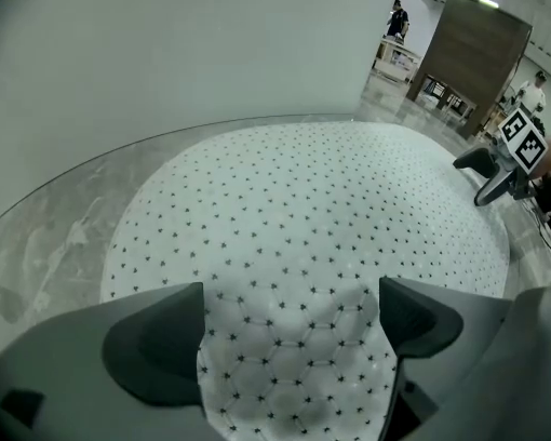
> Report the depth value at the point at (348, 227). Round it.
13 centimeters
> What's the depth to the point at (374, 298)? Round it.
11 centimeters
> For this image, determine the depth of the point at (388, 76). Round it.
125 centimeters
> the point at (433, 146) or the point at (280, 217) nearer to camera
the point at (280, 217)
